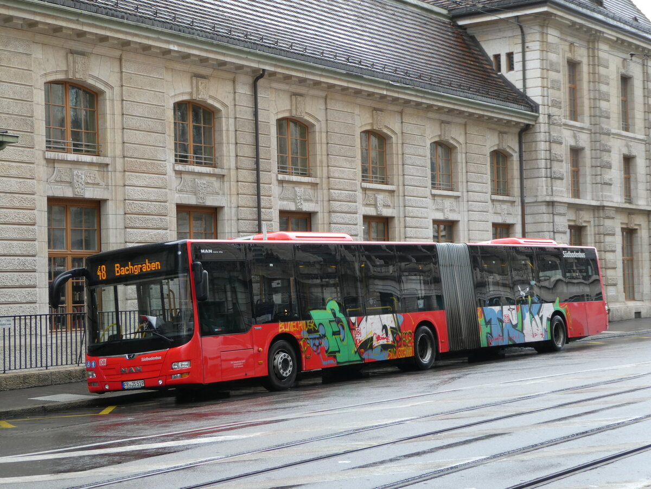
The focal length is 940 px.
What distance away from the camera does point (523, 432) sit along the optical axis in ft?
34.7

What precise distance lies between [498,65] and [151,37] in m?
19.8

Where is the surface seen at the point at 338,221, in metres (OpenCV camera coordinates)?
(0.39, -0.71, 29.20)

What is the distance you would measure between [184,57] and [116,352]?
10.4m

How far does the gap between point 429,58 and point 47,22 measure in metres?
17.7

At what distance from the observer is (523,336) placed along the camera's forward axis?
82.4ft

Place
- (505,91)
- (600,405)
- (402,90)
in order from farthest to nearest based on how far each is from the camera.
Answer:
(505,91) > (402,90) > (600,405)

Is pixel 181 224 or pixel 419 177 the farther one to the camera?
pixel 419 177

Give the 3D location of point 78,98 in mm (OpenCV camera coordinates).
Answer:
(-5964, -3523, 22812)

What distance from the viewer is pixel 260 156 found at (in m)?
26.8

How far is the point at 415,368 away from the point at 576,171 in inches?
821

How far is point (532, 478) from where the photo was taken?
8031mm

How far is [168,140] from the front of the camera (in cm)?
2436

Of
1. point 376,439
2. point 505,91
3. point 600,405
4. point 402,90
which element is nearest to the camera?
point 376,439

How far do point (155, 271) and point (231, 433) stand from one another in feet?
18.7

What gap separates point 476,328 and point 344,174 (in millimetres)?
8072

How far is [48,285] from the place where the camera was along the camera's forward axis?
2173 cm

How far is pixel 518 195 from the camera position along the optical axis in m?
37.8

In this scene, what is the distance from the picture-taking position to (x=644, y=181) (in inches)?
1721

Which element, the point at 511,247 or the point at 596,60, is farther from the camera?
the point at 596,60

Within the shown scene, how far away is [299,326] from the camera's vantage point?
18.7 metres

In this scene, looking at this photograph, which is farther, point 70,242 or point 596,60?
point 596,60

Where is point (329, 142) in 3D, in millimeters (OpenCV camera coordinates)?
(126, -3143, 29141)
